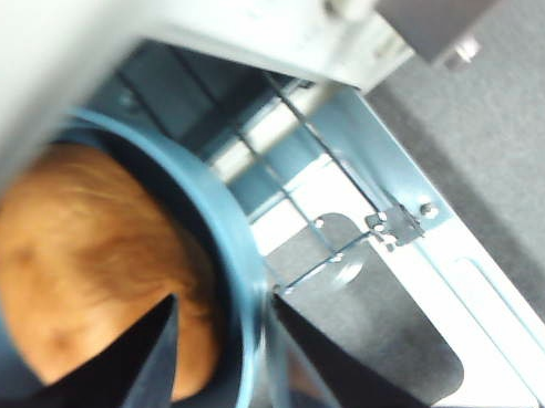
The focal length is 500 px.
The left/right gap between the gripper fingers and the potato at pixel (91, 265) measures 3.6 centimeters to the left.
